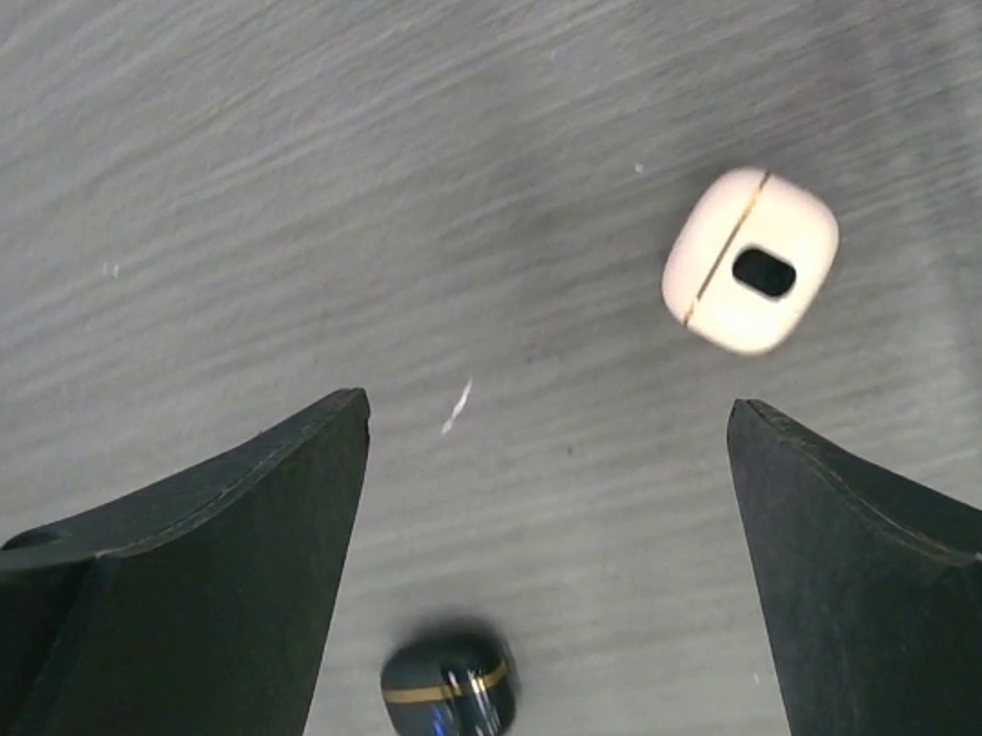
width of the cream-white charging case @ (751, 257) in scene (inches) = 1.7
